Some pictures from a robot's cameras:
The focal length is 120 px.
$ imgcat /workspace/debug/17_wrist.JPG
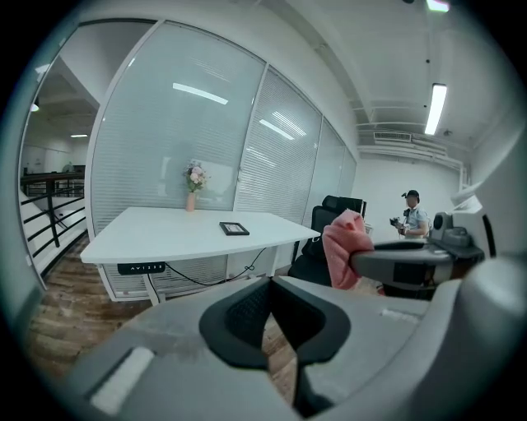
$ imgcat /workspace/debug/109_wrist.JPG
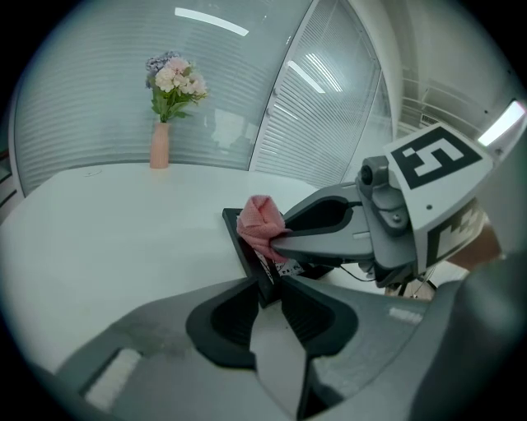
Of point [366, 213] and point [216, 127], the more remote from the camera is point [216, 127].
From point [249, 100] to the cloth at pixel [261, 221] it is 51.7 cm.
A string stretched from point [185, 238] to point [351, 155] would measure 143.1 cm.
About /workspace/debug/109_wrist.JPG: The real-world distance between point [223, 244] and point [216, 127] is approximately 44.3 cm.
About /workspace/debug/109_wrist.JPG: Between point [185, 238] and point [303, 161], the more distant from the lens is point [303, 161].
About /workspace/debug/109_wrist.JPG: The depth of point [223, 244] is 15.5 cm.
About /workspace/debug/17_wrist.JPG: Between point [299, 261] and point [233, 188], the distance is 95.7 cm.
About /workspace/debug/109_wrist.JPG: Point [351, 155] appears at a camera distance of 102.4 cm.
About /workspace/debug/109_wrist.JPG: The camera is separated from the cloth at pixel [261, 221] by 12.6 cm.
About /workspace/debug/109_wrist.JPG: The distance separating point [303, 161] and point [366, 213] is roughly 71.9 cm.
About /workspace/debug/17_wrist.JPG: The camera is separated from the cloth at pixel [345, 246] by 12.3 cm.
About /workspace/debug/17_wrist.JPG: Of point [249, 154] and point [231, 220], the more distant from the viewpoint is point [249, 154].
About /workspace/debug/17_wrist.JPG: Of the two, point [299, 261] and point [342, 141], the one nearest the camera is point [299, 261].
